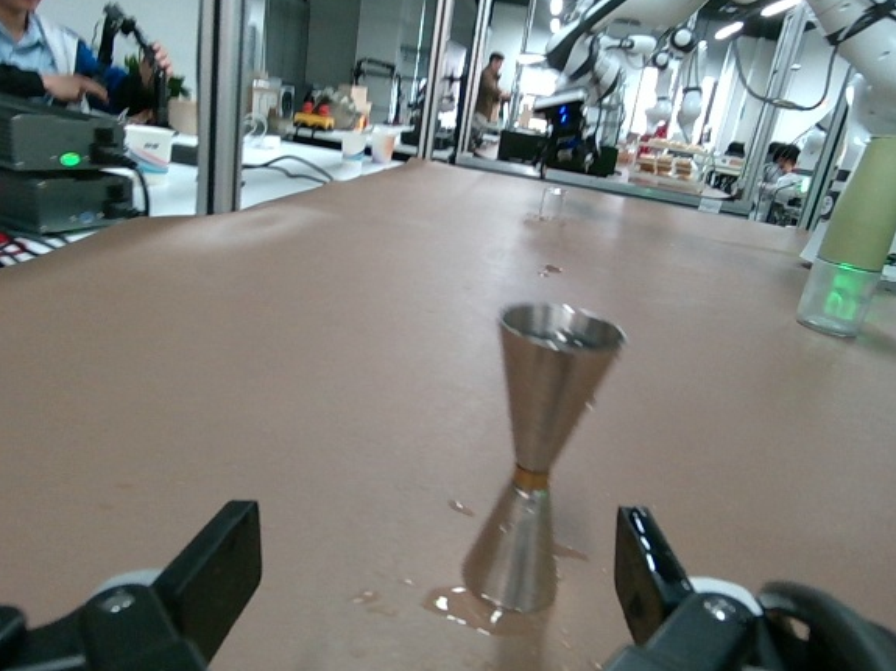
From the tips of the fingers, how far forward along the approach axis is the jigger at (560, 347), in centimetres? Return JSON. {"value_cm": 4.3}
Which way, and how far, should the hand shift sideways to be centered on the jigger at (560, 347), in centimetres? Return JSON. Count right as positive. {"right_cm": 3.8}
